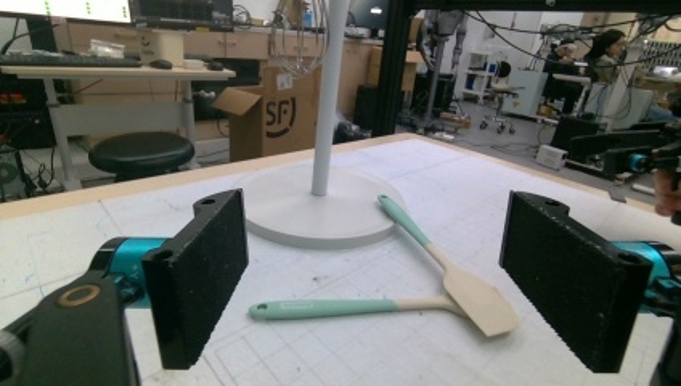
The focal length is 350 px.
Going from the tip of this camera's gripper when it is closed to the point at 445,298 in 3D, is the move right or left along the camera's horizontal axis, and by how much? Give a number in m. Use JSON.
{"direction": "right", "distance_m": 0.074}

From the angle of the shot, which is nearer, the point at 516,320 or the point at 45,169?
the point at 516,320

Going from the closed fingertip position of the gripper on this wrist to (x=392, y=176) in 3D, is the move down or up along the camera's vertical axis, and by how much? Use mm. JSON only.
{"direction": "up", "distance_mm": 33}

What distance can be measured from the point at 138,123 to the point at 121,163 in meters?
0.883

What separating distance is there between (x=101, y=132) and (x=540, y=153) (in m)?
3.051

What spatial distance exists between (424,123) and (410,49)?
735 mm

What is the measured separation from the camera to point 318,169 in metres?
0.406

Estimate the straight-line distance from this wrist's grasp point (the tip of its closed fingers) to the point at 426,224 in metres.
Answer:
0.302

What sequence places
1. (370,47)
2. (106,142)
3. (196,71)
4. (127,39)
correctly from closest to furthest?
(106,142), (196,71), (127,39), (370,47)

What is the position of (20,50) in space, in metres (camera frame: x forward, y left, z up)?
(1.359, 1.256, 0.555)

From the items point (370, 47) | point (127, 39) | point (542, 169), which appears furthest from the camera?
point (370, 47)

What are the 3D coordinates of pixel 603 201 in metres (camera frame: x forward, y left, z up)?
(0.523, -0.397, -0.014)

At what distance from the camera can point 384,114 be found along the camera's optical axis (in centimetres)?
156.6

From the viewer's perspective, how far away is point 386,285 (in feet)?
0.965

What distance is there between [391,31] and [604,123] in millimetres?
2327

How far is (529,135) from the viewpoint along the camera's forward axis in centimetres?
365.2

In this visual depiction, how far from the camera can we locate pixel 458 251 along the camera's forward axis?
354 millimetres

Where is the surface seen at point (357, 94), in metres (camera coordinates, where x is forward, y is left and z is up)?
(3.399, -0.162, 0.957)

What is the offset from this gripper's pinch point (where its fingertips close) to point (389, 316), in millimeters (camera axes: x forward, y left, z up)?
(148, -27, -85)

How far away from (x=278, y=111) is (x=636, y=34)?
2.967 m

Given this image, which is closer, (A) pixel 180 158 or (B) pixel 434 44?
(A) pixel 180 158

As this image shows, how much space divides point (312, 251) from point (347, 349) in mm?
116

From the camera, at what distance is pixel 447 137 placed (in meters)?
3.316

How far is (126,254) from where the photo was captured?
69 millimetres

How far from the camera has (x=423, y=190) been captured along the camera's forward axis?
49.4 cm

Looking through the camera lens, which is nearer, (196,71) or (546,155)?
(196,71)

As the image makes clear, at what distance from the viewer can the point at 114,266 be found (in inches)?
2.72
